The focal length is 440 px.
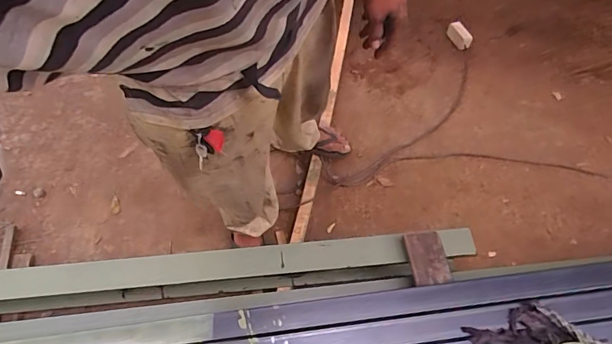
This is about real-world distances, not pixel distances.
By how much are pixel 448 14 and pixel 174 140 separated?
5.402 ft

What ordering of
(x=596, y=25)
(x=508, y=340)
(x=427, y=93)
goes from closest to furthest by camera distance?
(x=508, y=340), (x=427, y=93), (x=596, y=25)

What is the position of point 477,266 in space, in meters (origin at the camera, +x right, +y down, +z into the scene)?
(0.504, 0.283, 1.338)

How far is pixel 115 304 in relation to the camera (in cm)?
114.1

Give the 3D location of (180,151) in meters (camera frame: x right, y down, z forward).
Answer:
(-0.193, -0.031, 0.662)

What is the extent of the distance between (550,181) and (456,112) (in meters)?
0.382

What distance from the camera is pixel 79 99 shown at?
1.561 m

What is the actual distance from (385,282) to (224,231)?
1.765 ft

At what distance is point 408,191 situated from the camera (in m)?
1.462

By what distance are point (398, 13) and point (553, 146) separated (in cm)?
117.0

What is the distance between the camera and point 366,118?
1614mm

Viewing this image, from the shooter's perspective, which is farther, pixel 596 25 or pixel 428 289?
pixel 596 25

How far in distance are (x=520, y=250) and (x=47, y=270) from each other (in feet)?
4.699

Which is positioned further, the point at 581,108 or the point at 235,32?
the point at 581,108

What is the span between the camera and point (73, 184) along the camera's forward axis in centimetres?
140.3

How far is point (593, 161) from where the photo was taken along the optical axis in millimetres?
1572

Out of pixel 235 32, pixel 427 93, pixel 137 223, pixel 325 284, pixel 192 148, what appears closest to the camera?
pixel 235 32

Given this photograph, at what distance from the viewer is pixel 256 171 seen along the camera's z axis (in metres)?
0.804

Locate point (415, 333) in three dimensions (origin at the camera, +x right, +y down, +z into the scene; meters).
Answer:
(0.240, 0.360, 0.989)

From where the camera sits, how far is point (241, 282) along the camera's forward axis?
48.92 inches

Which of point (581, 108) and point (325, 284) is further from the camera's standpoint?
point (581, 108)

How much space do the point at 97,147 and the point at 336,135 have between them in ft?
2.729

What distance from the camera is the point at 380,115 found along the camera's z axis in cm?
162.0
